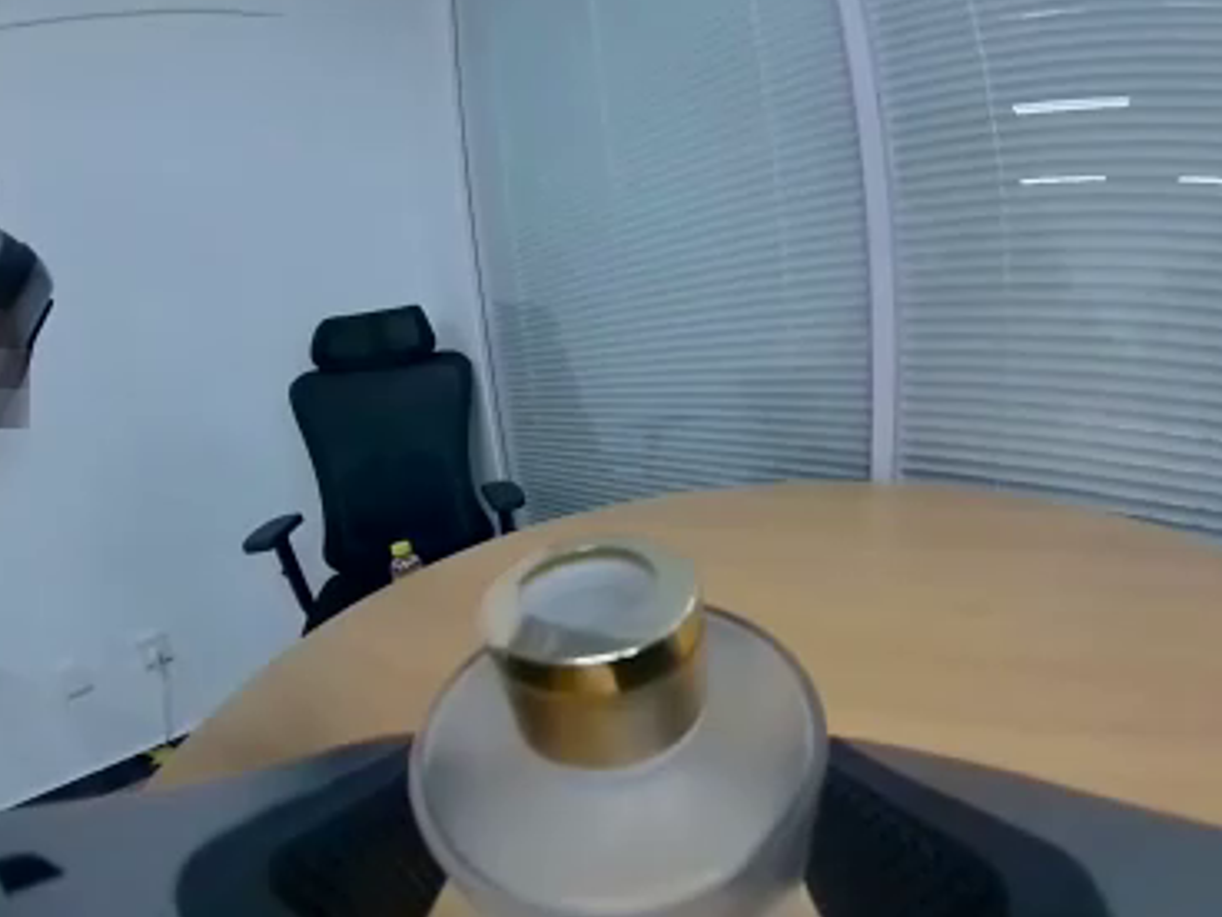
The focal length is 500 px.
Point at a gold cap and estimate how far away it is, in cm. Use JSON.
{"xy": [596, 629], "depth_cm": 6.0}
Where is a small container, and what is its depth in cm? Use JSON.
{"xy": [619, 772], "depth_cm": 6.4}
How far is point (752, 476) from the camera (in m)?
0.92
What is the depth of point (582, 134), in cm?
94.1
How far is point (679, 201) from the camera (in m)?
0.85
